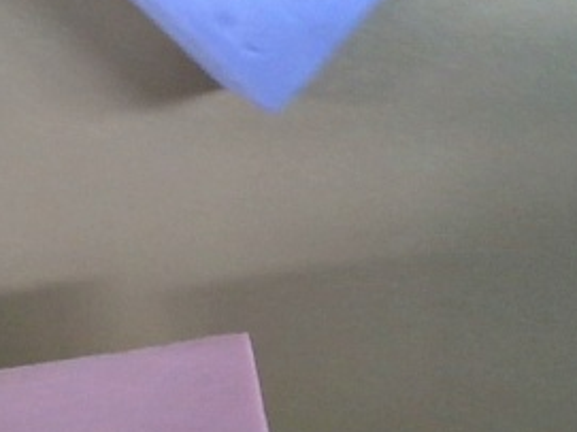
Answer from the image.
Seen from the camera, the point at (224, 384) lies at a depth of 15.7 cm.
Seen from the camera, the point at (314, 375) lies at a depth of 26.2 cm.
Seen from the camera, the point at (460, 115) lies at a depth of 25.3 cm.
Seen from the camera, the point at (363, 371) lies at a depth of 26.6 cm.
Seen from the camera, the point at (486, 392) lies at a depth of 27.9 cm.
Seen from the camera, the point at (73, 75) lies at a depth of 22.2 cm.
